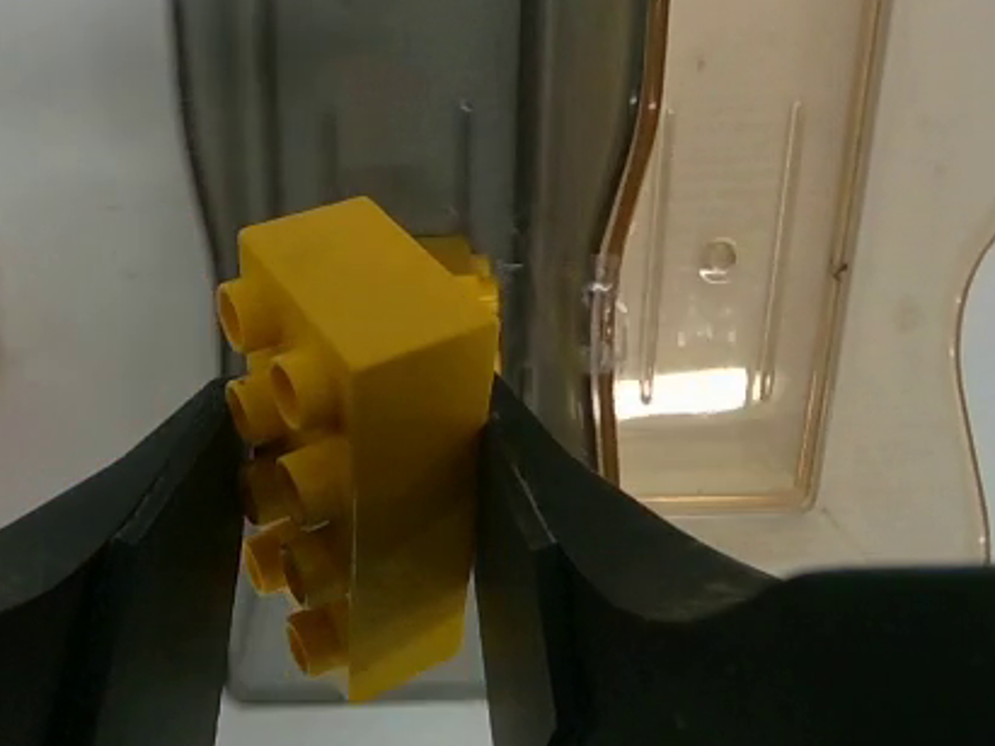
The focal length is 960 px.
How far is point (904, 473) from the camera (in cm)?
26.3
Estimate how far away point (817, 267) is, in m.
0.24
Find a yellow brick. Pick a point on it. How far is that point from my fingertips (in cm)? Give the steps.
Where the fingertips would meet: pixel (358, 395), depth: about 14.9 cm
Yellow brick: pixel (352, 437), depth: about 11.3 cm
Ahead = object depth - fingertip depth = 11.3 - 14.9 = -3.6 cm
Right of the fingertips: about 0.1 cm
Down from the fingertips: about 0.0 cm
Straight-line distance = sqrt(ahead^2 + right^2 + down^2) = sqrt((-3.6)^2 + 0.1^2 + 0.0^2) = 3.6 cm
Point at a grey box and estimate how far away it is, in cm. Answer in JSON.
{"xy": [364, 23], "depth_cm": 22.2}
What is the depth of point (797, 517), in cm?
26.7
